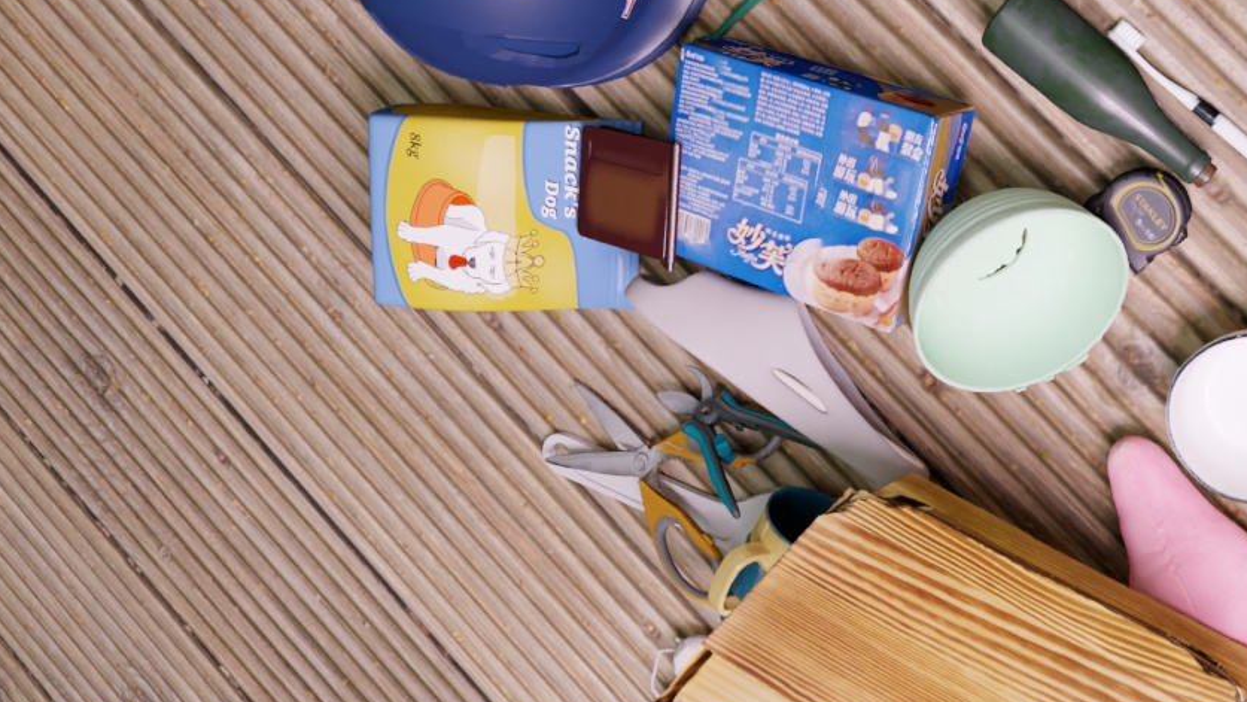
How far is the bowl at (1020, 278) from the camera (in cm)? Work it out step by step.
Edges: (908, 289), (1127, 289)
Real size parallel to the image plane ≈ 14.8 cm
Apparent size = 1127 - 908 = 219 px
Focal length ≈ 1370 px
Depth = focal length × real size / apparent size = 1370 × 14.8 / 219 = 92.6 cm
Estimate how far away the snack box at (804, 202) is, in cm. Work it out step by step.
Edges: (670, 116), (954, 197)
Real size parallel to the image plane ≈ 21.0 cm
Apparent size = √((954 - 670)² + (197 - 116)²) = 295 px
Depth = focal length × real size / apparent size = 1370 × 21.0 / 295 = 97.5 cm
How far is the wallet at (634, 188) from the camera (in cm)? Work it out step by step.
Edges: (585, 126), (668, 270)
Real size parallel to the image plane ≈ 12.3 cm
Apparent size = √((668 - 585)² + (270 - 126)²) = 166 px
Depth = focal length × real size / apparent size = 1370 × 12.3 / 166 = 101.5 cm
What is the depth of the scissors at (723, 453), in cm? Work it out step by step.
Edges: (657, 394), (820, 448)
Real size parallel to the image plane ≈ 13.2 cm
Apparent size = √((820 - 657)² + (448 - 394)²) = 172 px
Depth = focal length × real size / apparent size = 1370 × 13.2 / 172 = 105.1 cm
